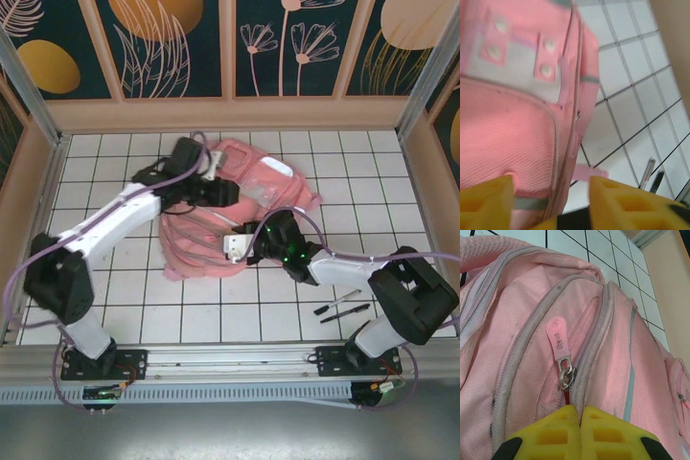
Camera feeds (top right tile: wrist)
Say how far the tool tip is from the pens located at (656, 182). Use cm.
42.3 cm
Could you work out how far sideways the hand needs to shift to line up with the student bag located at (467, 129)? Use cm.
7.6 cm to the left
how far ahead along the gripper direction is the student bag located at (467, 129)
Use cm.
8.1 cm
